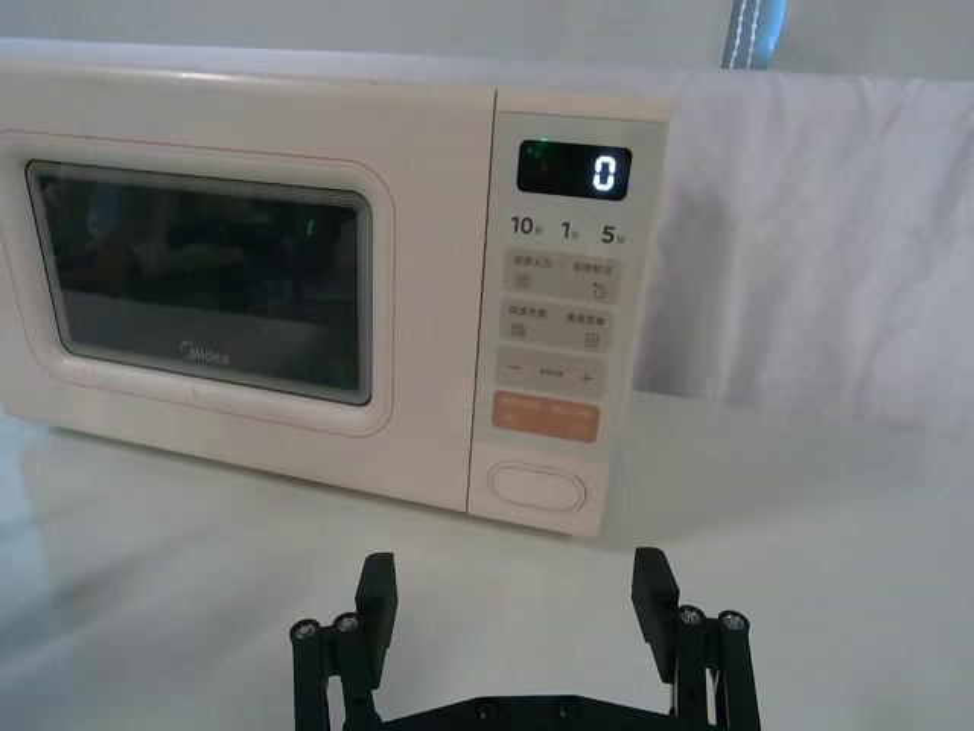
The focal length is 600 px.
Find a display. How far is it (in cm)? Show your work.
Position in the image: (553, 168)
Edges: (519, 163), (628, 175)
Span in the image = √((628 - 519)² + (175 - 163)²) = 110 px
Real span ≈ 5.2 cm
Depth = focal length × real span / span in the image = 600 × 5.2 / 110 = 28.4 cm
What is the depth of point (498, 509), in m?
0.363
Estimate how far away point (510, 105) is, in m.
0.279
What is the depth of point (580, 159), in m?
0.281
